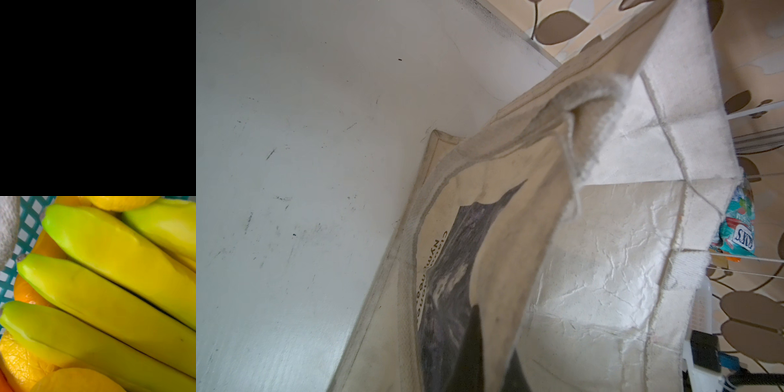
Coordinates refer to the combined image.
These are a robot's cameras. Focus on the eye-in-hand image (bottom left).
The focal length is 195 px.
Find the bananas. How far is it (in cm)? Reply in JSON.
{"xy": [131, 317], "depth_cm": 12.1}
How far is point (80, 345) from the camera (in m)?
0.114
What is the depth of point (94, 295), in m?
0.113
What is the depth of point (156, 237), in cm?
12.0
